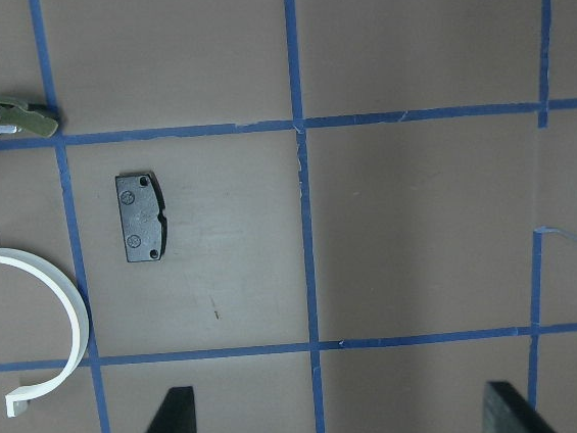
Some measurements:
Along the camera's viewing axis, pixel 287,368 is 51.8 centimeters out.
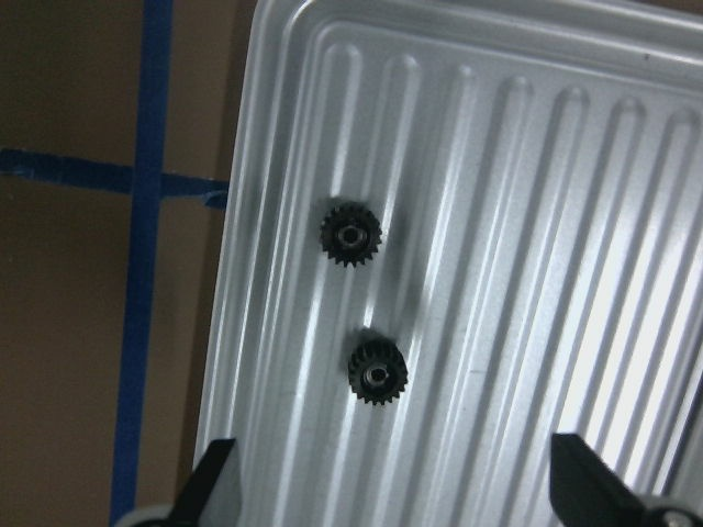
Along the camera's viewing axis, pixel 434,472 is 20.5 centimeters out.
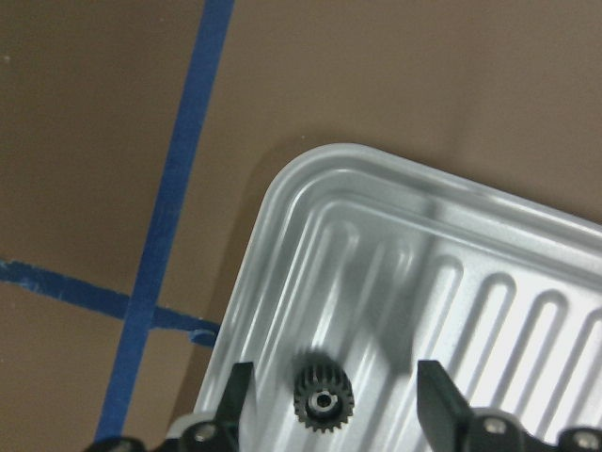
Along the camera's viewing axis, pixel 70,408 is 17.1 centimeters out.
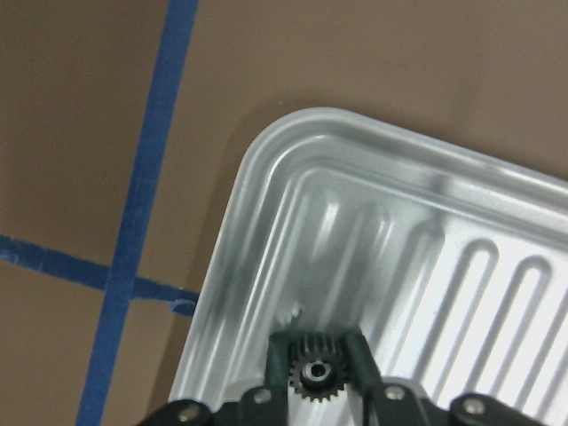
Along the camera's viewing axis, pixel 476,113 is 14.3 centimeters out.
